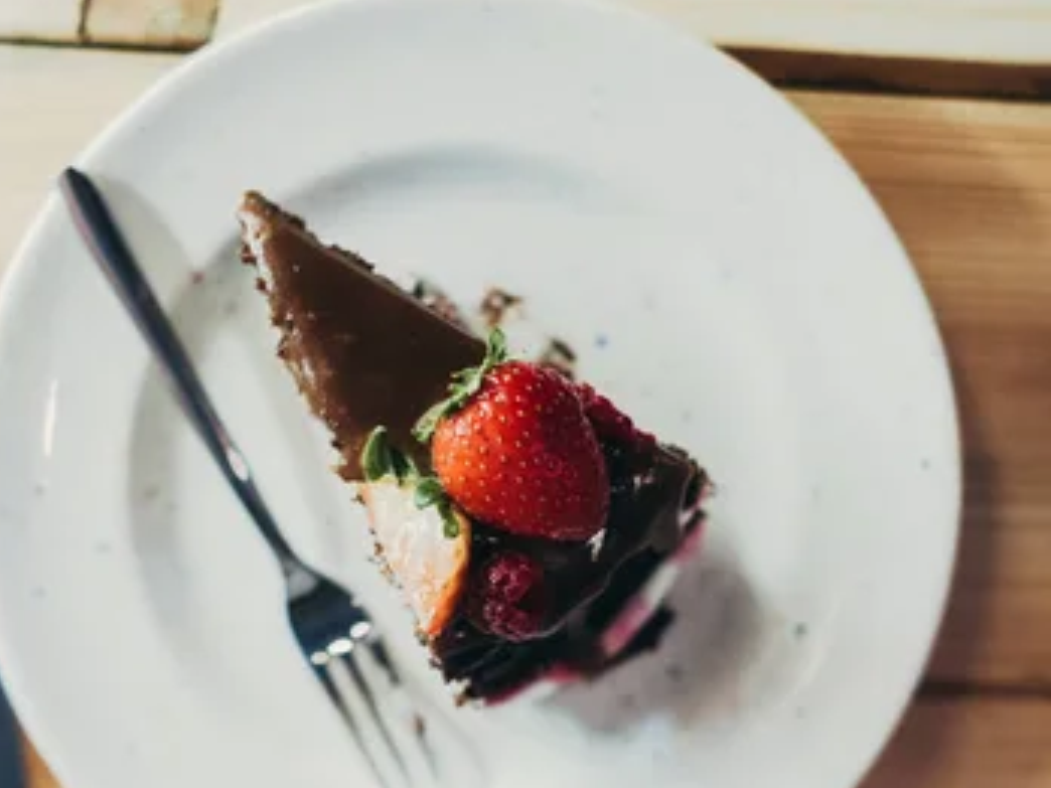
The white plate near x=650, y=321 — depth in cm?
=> about 72.2 cm
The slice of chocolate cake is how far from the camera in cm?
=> about 64.5 cm
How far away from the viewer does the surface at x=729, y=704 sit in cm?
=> about 71.2 cm
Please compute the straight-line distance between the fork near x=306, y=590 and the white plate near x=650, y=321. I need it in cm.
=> about 11.3 cm
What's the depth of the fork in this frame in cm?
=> about 72.1 cm
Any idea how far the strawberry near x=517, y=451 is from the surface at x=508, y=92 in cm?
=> about 11.5 cm
